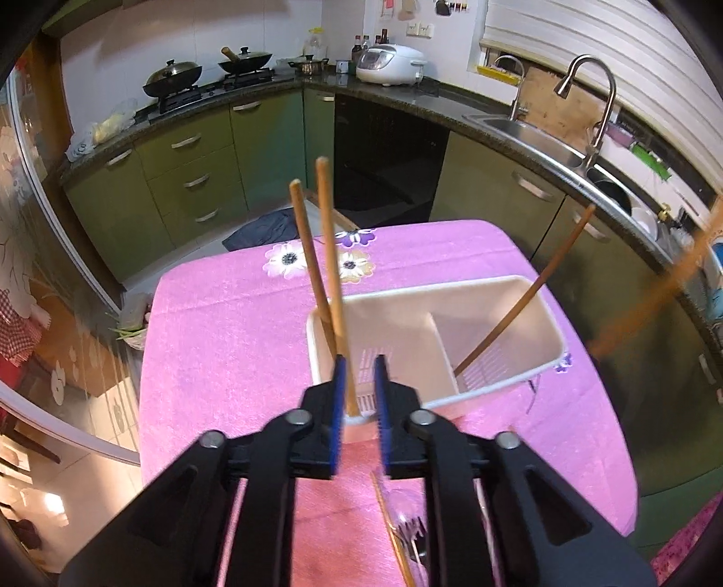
The scene depth at the spot at pixel 259,212 is 153 cm.
In the real scene, the pink flowered cloth at 217,343 and the white divided caddy at 511,289 are separated by 30 cm, point to point.
The spot at pixel 259,212 lies at a distance from the spot at pixel 281,509 of about 168 cm.
Taking depth into account, the spot at pixel 297,526 and the spot at pixel 173,351 are 24 cm apart.
Of the white divided caddy at 511,289 and the pink flowered cloth at 217,343, the camera is farther from the pink flowered cloth.
A straight line from the spot at pixel 413,415 to the spot at pixel 554,419 would be 29 cm long.
